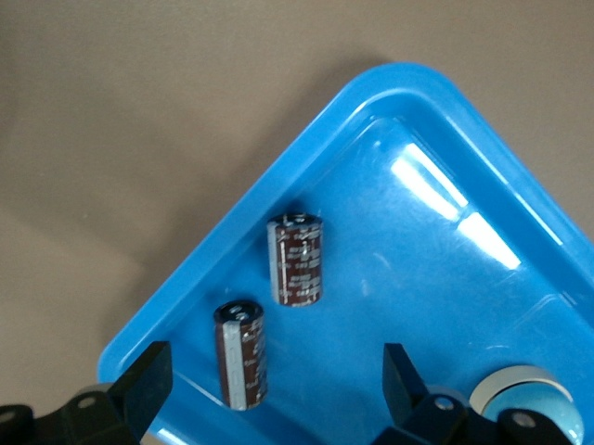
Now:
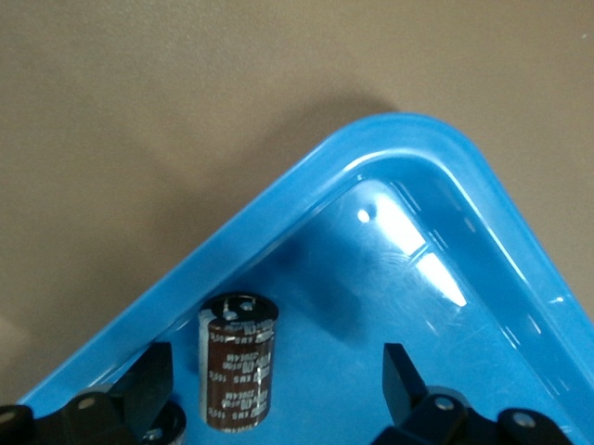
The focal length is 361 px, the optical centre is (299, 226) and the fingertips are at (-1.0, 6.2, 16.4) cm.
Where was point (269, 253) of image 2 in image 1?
[312, 181]
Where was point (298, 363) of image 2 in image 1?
[341, 265]
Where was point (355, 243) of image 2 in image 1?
[375, 168]
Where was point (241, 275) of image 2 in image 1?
[294, 199]
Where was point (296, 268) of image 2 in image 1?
[333, 191]
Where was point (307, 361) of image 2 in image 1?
[348, 263]
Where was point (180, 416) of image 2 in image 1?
[258, 307]
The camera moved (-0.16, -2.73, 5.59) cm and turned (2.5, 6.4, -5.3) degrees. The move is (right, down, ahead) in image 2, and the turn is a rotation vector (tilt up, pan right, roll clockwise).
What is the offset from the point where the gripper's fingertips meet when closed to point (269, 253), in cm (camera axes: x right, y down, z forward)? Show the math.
Same point in image 1: (312, 181)
Lens distortion: small
Without the rotation = (312, 181) rotated by (-2.5, -6.4, 5.3) degrees = (275, 196)
Disparity in y = 196 - 253 = -57 px
Pixels from centre = 196 - 226 = -30 px
Depth = (focal length * move down - pixels from centre * move ahead) / disparity = (361 * (-2.73) - (-30) * 5.59) / (-57) = (-985.53 - (-167.7)) / (-57) = -817.83 / (-57) = 14.3 cm
Right of the camera = (x - centre x) * depth / focal length = (269 - 299) * 14.3 / 361 = -1.2 cm
Down from the camera = (y - centre y) * depth / focal length = (253 - 226) * 14.3 / 361 = 1.1 cm
From the fingertips = (right, down, depth) - fingertips = (-1.2, 1.1, 14.3) - (-1.0, 6.2, 16.4) = (-0.2, -5.1, -2.1) cm
Would the fingertips close on that exact spot? no
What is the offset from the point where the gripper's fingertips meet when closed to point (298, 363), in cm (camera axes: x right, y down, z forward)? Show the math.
Same point in image 1: (341, 265)
Lens distortion: small
Without the rotation = (341, 265) rotated by (-2.5, -6.4, 5.3) degrees = (296, 283)
Disparity in y = 283 - 363 = -80 px
Pixels from centre = 283 - 226 = 57 px
Depth = (focal length * move down - pixels from centre * move ahead) / disparity = (361 * (-2.73) - 57 * 5.59) / (-80) = (-985.53 - 318.63) / (-80) = -1304.16 / (-80) = 16.3 cm
Right of the camera = (x - centre x) * depth / focal length = (298 - 299) * 16.3 / 361 = 0.0 cm
Down from the camera = (y - centre y) * depth / focal length = (363 - 226) * 16.3 / 361 = 6.2 cm
From the fingertips = (right, down, depth) - fingertips = (0.0, 6.2, 16.3) - (-1.0, 6.2, 16.4) = (1.0, 0.0, -0.1) cm
Would the fingertips close on that exact spot? yes
